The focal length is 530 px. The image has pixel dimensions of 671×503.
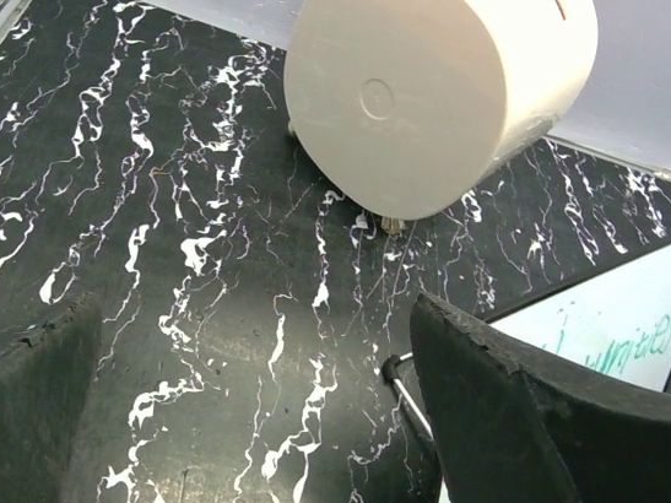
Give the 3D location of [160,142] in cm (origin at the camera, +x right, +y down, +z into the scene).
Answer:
(-18.1, -11.2, 52.8)

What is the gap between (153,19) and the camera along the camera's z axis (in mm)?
628

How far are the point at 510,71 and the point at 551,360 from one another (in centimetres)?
34.5

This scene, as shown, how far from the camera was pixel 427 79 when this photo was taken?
1.442 feet

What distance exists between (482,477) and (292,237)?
1.415 ft

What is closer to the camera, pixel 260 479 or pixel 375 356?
pixel 260 479

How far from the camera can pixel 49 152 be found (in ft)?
1.540

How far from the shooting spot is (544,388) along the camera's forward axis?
0.085m

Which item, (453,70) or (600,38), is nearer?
(453,70)

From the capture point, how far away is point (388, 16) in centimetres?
43.5

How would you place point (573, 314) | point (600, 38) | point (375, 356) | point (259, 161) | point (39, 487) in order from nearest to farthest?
point (39, 487), point (573, 314), point (375, 356), point (259, 161), point (600, 38)

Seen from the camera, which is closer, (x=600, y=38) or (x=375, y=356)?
(x=375, y=356)

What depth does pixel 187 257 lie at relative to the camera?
18.47 inches

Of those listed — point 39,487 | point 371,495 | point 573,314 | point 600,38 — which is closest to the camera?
point 39,487

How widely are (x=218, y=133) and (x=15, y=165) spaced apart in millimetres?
209

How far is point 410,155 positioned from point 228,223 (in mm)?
181

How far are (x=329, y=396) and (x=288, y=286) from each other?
10.7cm

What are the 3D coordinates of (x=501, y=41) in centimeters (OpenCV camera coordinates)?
(11.7, -15.1, 39.4)

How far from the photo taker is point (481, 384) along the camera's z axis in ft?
0.349

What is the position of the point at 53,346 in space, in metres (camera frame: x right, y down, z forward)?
(-0.060, 0.020, 0.106)

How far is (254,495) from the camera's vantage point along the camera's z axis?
38.7 centimetres

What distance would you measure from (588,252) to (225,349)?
0.481 metres

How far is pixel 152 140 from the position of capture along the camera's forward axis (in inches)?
20.68
